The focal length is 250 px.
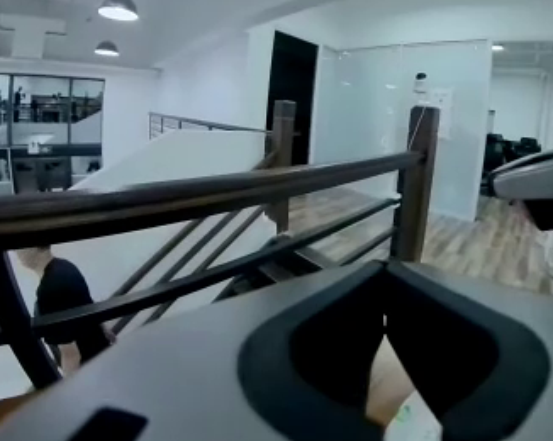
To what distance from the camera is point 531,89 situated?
87.14 inches

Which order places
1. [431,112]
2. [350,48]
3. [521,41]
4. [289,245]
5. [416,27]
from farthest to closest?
[350,48]
[416,27]
[521,41]
[431,112]
[289,245]

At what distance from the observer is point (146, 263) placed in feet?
6.801

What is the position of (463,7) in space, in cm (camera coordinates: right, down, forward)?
(220.0, -262.1, 184.8)

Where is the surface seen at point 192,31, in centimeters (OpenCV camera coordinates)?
(-154.1, -277.1, 346.4)

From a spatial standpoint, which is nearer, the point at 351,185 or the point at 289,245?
the point at 289,245

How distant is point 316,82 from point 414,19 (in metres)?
1.847

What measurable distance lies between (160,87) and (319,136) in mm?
4555

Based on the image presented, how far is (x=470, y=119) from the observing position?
233.8 centimetres

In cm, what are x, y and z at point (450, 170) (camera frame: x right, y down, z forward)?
(219.6, -54.7, 274.6)

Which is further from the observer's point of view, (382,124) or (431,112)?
(382,124)

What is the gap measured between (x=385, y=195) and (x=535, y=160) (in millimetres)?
3649

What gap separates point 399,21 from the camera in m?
2.607

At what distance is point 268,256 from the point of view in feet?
2.510

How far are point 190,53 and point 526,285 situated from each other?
19.303ft

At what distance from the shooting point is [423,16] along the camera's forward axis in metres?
2.315

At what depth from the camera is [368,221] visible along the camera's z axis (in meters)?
2.961

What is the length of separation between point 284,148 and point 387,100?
6.396 feet

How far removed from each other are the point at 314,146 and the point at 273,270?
241.2 centimetres

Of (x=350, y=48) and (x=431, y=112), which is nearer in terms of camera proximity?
(x=431, y=112)

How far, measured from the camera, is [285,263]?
2.406 meters

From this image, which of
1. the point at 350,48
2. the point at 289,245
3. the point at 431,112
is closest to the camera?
the point at 289,245

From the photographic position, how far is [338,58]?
364.7 centimetres
